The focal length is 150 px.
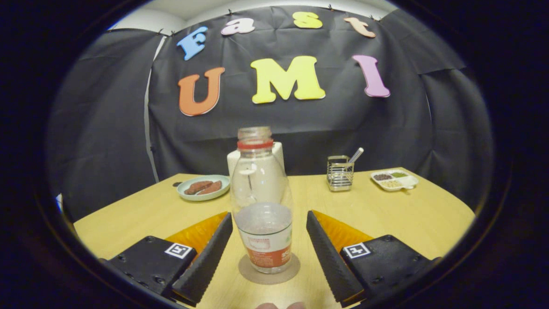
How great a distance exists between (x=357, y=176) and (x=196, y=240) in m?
0.544

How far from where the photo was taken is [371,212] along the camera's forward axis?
0.271m

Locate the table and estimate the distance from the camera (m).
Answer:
(386, 215), 0.242 m

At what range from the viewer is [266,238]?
0.404 ft

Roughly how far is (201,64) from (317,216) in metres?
1.062

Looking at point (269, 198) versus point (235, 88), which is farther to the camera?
point (235, 88)

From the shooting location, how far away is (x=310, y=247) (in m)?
0.209

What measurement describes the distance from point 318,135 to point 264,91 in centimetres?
34.8

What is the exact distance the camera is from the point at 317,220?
123 mm

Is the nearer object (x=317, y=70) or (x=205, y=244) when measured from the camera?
(x=205, y=244)

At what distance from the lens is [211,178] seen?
57.8cm

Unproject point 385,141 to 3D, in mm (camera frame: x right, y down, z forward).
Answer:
(523, -72, 580)

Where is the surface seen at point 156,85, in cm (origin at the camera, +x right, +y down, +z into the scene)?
(-85.1, -58.2, 75.2)

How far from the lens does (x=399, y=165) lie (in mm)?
578

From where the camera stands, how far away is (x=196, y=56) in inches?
28.53

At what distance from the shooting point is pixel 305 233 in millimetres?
249

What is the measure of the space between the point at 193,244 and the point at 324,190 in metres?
0.403

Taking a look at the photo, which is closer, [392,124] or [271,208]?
[271,208]
